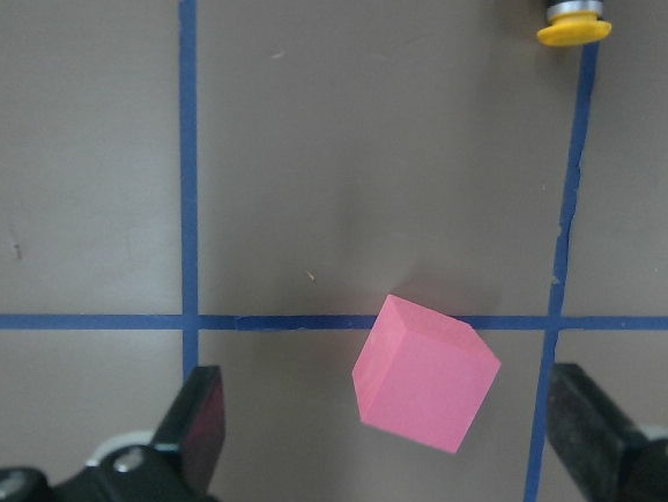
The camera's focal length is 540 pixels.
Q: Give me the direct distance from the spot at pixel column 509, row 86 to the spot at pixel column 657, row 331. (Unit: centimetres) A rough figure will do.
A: 20 cm
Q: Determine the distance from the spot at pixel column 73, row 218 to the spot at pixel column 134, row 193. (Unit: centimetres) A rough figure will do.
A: I'd say 4 cm.
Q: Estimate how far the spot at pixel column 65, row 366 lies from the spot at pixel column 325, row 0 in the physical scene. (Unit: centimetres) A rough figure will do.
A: Estimated: 28 cm.
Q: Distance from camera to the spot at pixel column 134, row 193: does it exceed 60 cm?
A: no
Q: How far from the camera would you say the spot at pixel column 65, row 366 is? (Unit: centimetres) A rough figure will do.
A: I'd estimate 35 cm.
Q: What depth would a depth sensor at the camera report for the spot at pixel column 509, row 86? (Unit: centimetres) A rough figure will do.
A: Looks like 33 cm.
